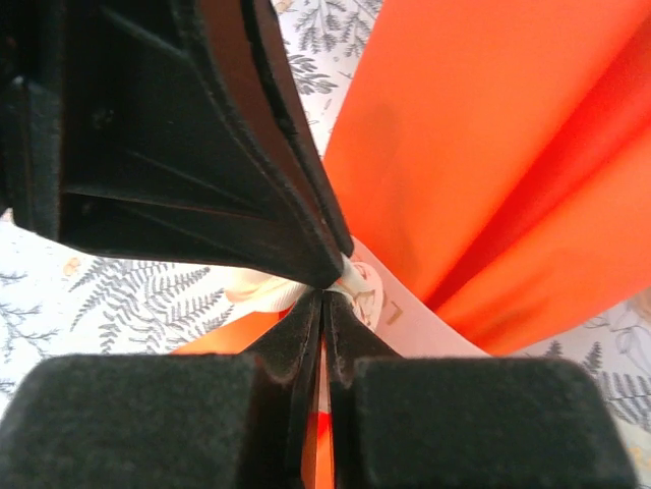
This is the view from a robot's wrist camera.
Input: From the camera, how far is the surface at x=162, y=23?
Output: 0.062 m.
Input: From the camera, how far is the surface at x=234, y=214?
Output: 0.101 m.
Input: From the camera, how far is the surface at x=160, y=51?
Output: 0.068 m.
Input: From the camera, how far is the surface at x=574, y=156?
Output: 0.172 m.
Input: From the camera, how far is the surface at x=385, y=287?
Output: 0.163 m.
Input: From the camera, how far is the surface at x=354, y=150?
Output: 0.195 m.
